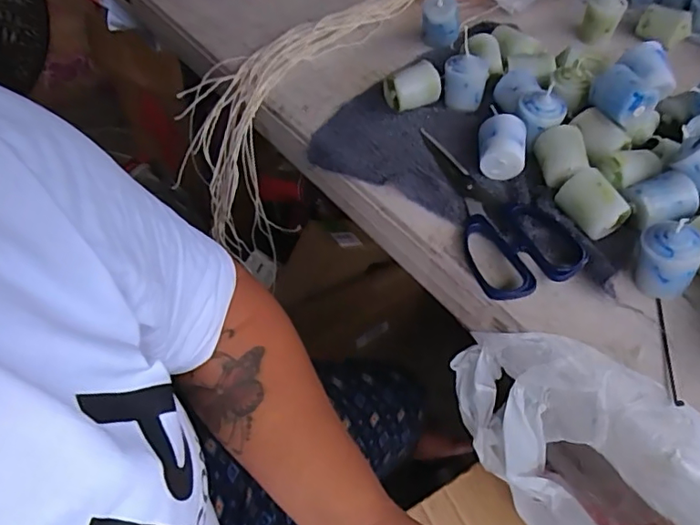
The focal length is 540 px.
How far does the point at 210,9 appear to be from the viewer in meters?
0.62

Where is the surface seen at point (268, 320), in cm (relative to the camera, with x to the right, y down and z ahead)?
(-5.9, 4.2, 38.7)

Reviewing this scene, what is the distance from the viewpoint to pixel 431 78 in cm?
48.4

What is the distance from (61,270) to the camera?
8.57 inches

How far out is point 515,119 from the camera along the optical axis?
0.44m

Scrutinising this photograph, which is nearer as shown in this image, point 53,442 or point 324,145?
point 53,442

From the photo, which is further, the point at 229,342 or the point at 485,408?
the point at 485,408

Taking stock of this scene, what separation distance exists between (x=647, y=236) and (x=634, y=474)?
15.3 cm

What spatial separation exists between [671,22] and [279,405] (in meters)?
0.57

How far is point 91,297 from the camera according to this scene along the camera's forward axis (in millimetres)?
230

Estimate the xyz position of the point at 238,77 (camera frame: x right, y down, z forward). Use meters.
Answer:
(-0.109, -0.182, 0.529)

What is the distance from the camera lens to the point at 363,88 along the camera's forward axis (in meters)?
0.53

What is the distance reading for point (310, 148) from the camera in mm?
477

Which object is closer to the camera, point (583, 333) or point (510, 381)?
point (583, 333)

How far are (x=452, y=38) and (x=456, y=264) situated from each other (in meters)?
0.30

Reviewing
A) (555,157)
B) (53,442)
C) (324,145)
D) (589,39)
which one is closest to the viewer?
(53,442)

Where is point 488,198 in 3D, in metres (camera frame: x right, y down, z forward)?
(0.109, -0.050, 0.423)

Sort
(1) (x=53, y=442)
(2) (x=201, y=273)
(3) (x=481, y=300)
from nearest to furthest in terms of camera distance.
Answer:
(1) (x=53, y=442), (2) (x=201, y=273), (3) (x=481, y=300)

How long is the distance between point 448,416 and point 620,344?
811mm

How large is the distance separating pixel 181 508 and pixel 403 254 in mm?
257

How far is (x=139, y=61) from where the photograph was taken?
3.122 feet

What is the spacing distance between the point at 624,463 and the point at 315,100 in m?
0.39

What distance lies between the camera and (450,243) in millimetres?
406
